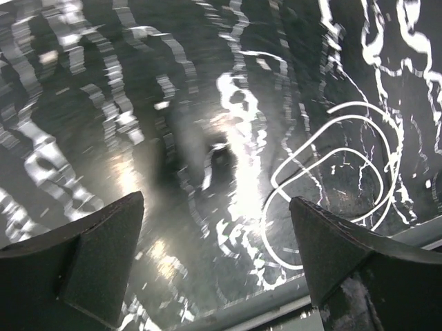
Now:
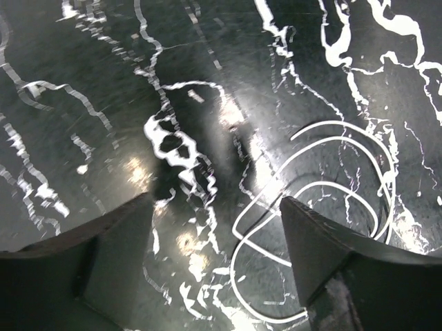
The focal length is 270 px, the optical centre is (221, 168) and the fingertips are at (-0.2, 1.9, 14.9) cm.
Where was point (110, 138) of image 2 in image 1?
[188, 84]
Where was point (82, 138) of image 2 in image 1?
[170, 79]
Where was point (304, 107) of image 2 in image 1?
[341, 89]
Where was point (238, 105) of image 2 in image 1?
[294, 78]
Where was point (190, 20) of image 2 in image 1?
[270, 5]
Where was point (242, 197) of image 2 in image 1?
[282, 153]
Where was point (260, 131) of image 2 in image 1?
[306, 102]
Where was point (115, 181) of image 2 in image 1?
[185, 120]
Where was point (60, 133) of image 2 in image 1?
[151, 71]
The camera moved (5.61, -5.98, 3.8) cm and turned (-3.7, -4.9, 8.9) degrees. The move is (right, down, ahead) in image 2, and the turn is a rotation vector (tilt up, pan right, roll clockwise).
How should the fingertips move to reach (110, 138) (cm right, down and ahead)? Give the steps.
Match in image 1: (188, 84)
Lens distortion: small
Corrected for the turn = (188, 84) rotated by (3.7, 4.9, -8.9) degrees = (197, 70)
Shift in x = 197 - 110 = 87 px
Pixels from centre = 197 - 221 = -24 px
Depth = (focal length × move right - pixels from centre × move ahead) / shift = (270 × 5.61 - (-24) × 3.8) / 87 = (1514.7 - (-91.2)) / 87 = 1605.9 / 87 = 18.5 cm
Right of the camera = (x - centre x) × depth / focal length = (110 - 221) × 18.5 / 270 = -7.6 cm
Down from the camera = (y - centre y) × depth / focal length = (138 - 168) × 18.5 / 270 = -2.1 cm
From the fingertips = (right, down, depth) - fingertips = (-7.6, -2.1, 18.5) - (-0.2, 1.9, 14.9) = (-7.4, -4.0, 3.6) cm
Between the fingers? no
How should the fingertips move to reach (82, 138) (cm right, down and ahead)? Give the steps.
Match in image 1: (170, 79)
Lens distortion: small
Corrected for the turn = (170, 79) rotated by (3.7, 4.9, -8.9) degrees = (178, 68)
Shift in x = 178 - 82 = 96 px
Pixels from centre = 178 - 221 = -43 px
Depth = (focal length × move right - pixels from centre × move ahead) / shift = (270 × 5.61 - (-43) × 3.8) / 96 = (1514.7 - (-163.4)) / 96 = 1678.1 / 96 = 17.5 cm
Right of the camera = (x - centre x) × depth / focal length = (82 - 221) × 17.5 / 270 = -9.0 cm
Down from the camera = (y - centre y) × depth / focal length = (138 - 168) × 17.5 / 270 = -1.9 cm
From the fingertips = (right, down, depth) - fingertips = (-9.0, -1.9, 17.5) - (-0.2, 1.9, 14.9) = (-8.8, -3.8, 2.6) cm
Between the fingers? no
